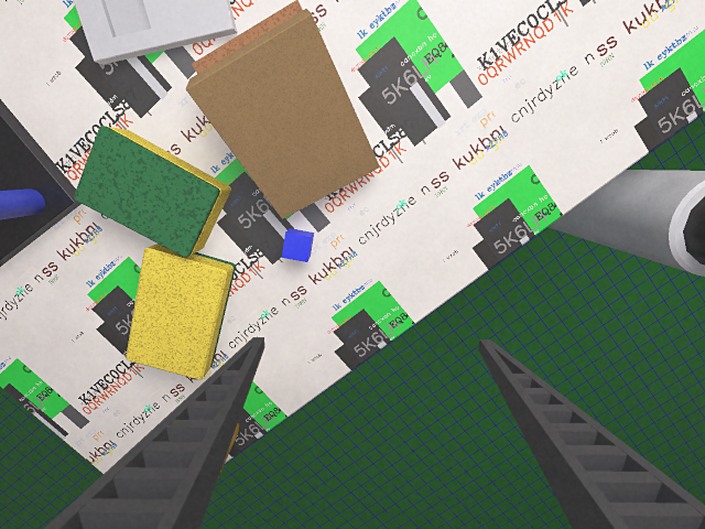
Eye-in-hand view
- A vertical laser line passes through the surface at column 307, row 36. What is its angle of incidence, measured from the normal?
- around 28°
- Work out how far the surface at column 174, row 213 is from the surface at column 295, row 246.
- around 9.9 centimetres
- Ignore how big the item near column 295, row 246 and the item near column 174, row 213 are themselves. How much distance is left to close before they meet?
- around 6.0 centimetres
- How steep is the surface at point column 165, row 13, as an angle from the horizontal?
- around 0°
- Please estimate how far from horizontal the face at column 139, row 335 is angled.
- around 0°
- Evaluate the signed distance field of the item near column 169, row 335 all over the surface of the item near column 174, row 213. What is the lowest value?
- around 0.4 centimetres
